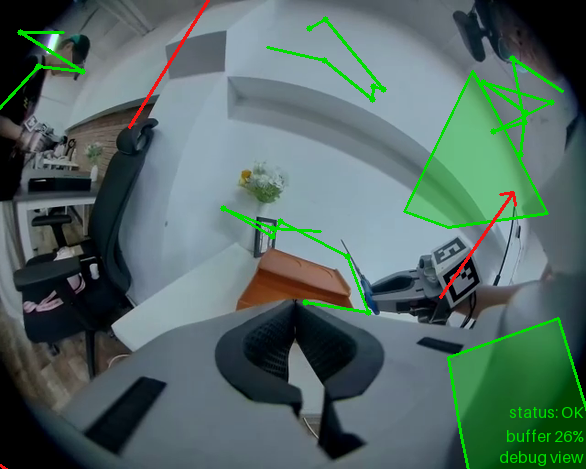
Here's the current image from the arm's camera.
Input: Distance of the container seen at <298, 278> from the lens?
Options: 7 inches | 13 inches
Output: 13 inches
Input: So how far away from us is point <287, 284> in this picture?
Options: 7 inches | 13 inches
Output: 13 inches
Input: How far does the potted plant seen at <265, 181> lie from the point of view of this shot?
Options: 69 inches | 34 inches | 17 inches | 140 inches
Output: 17 inches
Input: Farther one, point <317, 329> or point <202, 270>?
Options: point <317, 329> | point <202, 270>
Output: point <202, 270>
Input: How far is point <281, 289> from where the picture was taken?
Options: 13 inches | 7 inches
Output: 13 inches
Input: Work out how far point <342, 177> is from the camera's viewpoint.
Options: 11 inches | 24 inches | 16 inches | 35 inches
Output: 24 inches
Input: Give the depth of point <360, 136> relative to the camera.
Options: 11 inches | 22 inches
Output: 22 inches
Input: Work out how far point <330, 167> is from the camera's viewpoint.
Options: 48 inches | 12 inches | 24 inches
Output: 24 inches
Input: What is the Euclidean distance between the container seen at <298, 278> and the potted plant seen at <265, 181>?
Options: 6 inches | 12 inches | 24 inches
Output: 12 inches
